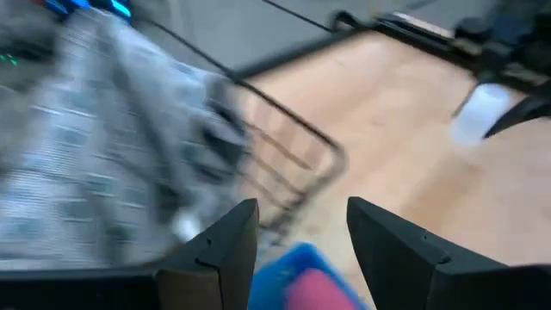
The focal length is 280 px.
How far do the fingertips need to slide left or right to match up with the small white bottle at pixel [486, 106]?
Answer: right by 7.9 in
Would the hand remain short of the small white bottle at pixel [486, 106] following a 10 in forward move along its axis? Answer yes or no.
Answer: no
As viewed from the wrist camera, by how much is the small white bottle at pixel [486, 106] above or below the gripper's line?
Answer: up by 0.4 in
